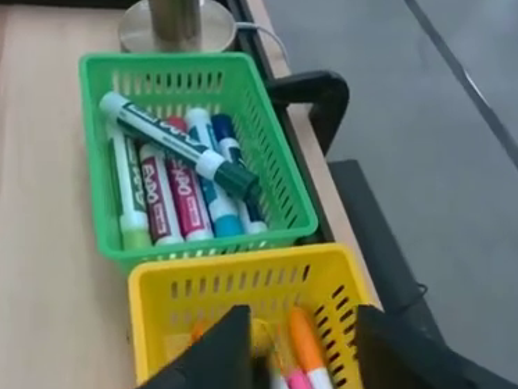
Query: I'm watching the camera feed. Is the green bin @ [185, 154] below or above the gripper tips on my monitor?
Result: Above.
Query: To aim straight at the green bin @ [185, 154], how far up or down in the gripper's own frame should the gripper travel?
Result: Up: 0.009m.
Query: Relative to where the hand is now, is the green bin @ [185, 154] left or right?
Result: Left.
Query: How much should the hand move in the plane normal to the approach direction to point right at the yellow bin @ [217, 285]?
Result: Left: 0.032m / down: 0.047m.
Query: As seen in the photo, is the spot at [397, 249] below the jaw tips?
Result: No.
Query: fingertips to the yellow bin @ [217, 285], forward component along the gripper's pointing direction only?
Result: About 0.115m.
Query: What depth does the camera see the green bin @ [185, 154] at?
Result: About 0.281m.
